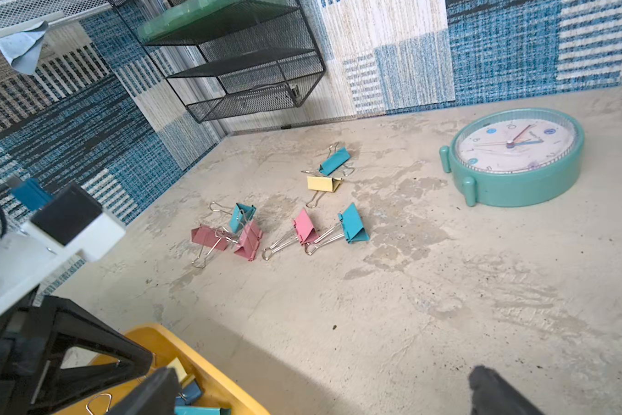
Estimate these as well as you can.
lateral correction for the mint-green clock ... Right.
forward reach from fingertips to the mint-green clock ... 26 centimetres.
